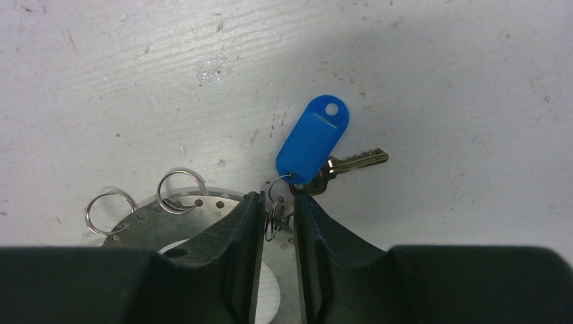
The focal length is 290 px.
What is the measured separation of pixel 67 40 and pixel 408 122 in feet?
0.550

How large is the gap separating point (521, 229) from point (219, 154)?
17.2 centimetres

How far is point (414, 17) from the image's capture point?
12.8 centimetres

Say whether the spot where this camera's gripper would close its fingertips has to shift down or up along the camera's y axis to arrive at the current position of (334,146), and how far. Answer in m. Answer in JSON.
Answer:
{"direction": "up", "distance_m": 0.026}

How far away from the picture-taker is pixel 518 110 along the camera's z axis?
0.459ft

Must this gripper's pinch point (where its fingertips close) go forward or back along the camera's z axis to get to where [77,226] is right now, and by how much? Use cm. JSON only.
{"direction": "forward", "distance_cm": 2.2}

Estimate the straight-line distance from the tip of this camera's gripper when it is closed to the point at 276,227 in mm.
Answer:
25

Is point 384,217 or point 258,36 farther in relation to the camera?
point 384,217

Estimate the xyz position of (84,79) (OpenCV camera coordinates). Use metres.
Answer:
(-0.098, -0.040, 0.143)

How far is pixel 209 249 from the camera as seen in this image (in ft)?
0.245

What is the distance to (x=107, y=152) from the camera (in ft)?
0.508

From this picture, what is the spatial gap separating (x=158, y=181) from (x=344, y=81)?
11.1 cm

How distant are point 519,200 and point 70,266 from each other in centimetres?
19.5

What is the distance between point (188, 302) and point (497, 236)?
181 mm

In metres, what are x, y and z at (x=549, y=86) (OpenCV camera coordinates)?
(0.124, -0.035, 0.136)

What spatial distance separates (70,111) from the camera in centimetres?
14.8

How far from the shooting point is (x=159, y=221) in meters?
0.164

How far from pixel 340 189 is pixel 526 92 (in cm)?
9.9

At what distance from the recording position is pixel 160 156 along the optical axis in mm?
155

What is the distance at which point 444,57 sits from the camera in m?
0.133

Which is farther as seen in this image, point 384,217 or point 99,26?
point 384,217

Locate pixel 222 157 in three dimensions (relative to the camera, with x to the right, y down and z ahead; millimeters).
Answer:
(-32, -2, 154)

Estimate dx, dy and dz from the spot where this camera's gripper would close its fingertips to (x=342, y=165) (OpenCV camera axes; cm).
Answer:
(3.3, -1.6, 0.1)

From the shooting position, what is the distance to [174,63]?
13.9cm
